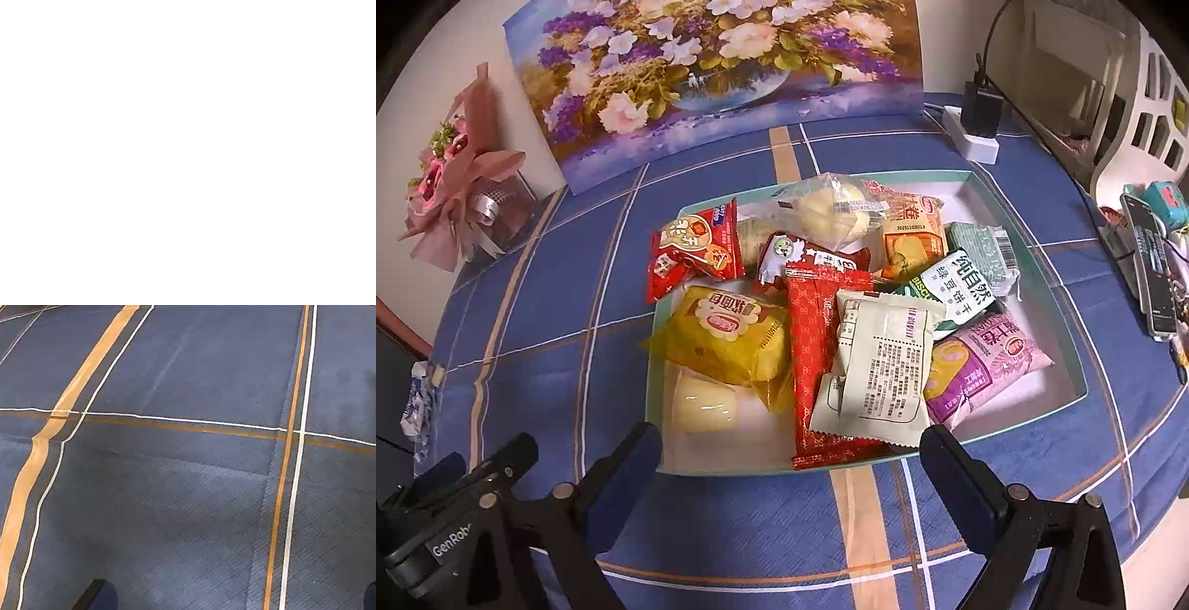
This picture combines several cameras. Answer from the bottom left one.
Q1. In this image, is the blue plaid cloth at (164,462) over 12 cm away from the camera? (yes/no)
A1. Yes.

